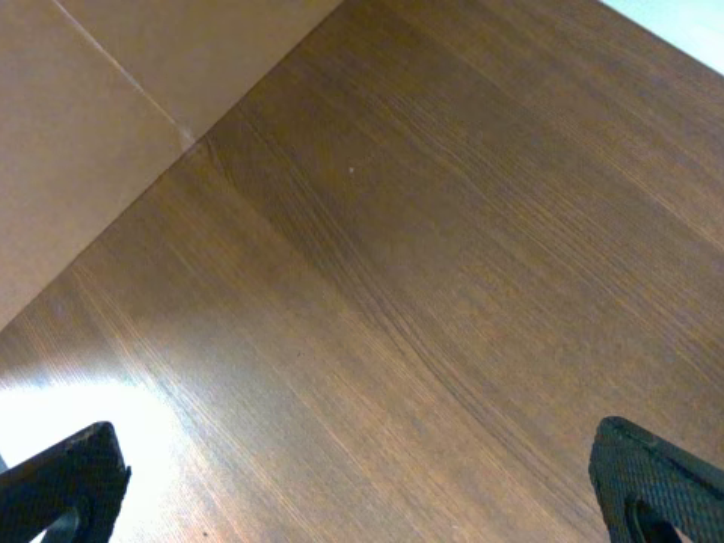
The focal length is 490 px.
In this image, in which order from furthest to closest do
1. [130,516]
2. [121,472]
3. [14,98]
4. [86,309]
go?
[86,309], [130,516], [14,98], [121,472]

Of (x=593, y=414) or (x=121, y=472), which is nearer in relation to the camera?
(x=121, y=472)

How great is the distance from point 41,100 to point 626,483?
0.493 metres

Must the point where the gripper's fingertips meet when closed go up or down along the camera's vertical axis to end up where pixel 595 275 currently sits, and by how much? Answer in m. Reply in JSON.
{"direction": "up", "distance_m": 0.030}

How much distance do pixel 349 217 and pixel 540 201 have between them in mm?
194

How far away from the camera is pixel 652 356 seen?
43.2 cm

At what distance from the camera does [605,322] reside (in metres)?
0.447

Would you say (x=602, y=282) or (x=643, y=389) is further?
(x=602, y=282)

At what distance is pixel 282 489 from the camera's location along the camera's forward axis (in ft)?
1.517

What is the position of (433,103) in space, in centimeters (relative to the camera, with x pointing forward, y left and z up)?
(53.4, -7.8, 18.4)

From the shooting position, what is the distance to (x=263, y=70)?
57.3cm

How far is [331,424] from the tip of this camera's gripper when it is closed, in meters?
0.392

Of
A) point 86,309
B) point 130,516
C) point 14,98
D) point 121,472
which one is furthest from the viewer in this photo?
point 86,309

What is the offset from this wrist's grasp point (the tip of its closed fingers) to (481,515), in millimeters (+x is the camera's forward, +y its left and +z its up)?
(331, -106, -179)

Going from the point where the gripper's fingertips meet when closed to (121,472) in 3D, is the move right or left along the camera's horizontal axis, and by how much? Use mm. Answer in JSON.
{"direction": "left", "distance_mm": 46}

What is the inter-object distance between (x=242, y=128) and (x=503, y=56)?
30.4 cm

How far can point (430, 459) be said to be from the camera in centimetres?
44.5

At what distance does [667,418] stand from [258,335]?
1.262ft

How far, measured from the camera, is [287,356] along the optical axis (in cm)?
49.3

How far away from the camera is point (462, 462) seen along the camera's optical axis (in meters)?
0.440

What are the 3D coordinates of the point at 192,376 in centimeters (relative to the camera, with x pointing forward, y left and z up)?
(50.7, 17.6, -10.9)

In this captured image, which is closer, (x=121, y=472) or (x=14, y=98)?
(x=121, y=472)

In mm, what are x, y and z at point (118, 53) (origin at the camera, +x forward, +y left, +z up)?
(433, 217, 194)

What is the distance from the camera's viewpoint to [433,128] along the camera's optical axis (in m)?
0.526

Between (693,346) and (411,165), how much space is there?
1.030 feet

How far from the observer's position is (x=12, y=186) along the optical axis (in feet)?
1.477

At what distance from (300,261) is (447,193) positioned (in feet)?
0.550
